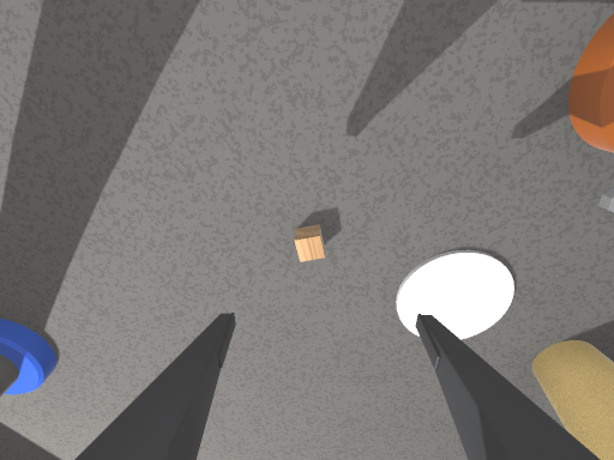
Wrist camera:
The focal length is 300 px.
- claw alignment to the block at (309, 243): left: 0.3 inches, up: 0.2 inches
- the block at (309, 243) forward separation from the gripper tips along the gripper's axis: 3.0 inches
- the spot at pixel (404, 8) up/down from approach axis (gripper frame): up: 5.9 inches
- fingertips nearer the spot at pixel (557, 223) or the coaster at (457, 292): the coaster at (457, 292)
